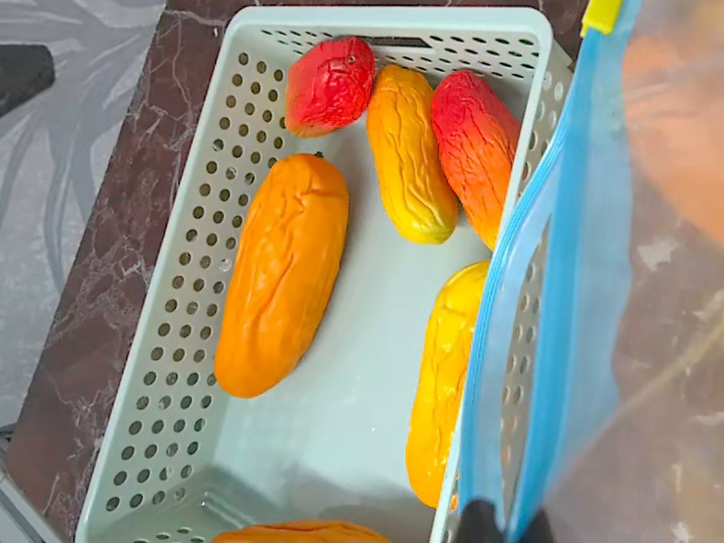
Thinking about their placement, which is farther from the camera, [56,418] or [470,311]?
[56,418]

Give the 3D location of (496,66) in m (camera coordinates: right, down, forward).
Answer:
(0.080, -0.113, 0.377)

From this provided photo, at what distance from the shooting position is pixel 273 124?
1.625 feet

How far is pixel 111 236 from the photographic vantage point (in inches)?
26.81

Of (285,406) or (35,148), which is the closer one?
(285,406)

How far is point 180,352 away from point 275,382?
6.6cm

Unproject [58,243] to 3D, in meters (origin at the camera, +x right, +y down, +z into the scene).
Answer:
(-0.301, -0.036, 0.772)

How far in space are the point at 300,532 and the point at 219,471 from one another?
0.125 metres

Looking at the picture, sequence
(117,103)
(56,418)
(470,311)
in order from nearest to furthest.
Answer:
(470,311), (56,418), (117,103)

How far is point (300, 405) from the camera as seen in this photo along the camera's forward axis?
488 millimetres

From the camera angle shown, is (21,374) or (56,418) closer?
(56,418)

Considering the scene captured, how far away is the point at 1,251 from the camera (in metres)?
0.742

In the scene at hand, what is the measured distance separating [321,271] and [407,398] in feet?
0.305

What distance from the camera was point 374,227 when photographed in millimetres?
465

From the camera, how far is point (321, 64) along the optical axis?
1.404 ft

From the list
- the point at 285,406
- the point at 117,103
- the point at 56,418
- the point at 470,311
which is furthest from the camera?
the point at 117,103

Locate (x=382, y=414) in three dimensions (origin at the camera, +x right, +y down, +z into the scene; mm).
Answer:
(17, 80, 441)

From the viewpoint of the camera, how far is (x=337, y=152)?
496mm

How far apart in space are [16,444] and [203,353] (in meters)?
0.318

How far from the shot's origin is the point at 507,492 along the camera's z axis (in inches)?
6.43

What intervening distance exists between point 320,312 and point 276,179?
0.086 metres

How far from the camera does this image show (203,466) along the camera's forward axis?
521mm

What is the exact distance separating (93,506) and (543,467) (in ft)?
1.429
